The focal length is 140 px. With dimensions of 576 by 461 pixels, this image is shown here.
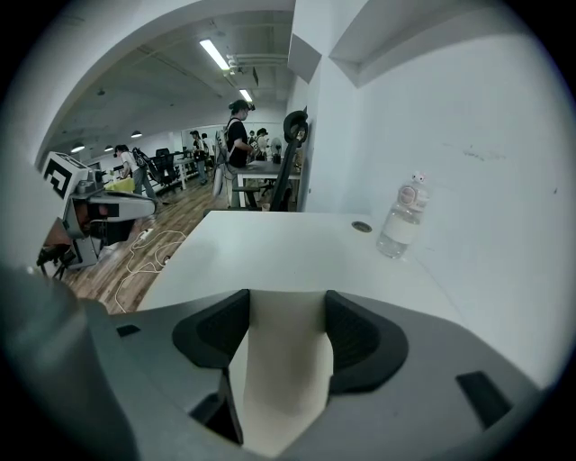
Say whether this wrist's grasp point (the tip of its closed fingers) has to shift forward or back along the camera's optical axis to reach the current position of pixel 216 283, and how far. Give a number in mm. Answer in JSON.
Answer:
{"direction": "forward", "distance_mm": 105}

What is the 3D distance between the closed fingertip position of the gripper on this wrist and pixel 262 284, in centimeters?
12.6

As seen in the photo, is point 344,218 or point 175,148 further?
point 175,148

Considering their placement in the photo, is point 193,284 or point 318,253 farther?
point 318,253

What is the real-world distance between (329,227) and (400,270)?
21.9 cm

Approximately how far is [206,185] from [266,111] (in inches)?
121.42

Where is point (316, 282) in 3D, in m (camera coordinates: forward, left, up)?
(0.230, -0.050, -0.094)

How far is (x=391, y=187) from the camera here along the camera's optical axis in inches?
14.18

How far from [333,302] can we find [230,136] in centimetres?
176.9

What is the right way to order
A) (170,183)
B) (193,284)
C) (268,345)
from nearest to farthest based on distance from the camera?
1. (268,345)
2. (193,284)
3. (170,183)

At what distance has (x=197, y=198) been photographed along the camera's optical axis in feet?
8.40

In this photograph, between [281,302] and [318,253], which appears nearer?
[281,302]

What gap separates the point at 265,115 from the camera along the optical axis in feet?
12.04

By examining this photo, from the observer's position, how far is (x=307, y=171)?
2.418 ft

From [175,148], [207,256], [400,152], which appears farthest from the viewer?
[175,148]

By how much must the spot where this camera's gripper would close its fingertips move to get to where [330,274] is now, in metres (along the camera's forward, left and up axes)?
(0.140, -0.088, -0.033)

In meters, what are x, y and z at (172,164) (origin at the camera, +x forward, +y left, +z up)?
(2.588, 2.891, 1.619)

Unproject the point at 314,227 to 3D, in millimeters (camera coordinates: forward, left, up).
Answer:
(388, -75, 5)

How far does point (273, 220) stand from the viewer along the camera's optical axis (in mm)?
409

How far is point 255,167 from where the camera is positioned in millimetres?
1454

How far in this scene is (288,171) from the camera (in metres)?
0.60

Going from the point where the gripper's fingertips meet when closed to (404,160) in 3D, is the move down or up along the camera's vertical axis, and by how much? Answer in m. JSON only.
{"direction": "up", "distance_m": 0.247}

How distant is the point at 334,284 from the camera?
227 mm

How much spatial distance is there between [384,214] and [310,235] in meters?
0.28

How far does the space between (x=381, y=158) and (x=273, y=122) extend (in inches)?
189.10

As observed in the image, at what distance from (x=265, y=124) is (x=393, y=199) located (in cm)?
493.0

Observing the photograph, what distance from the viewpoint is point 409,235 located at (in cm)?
24.2
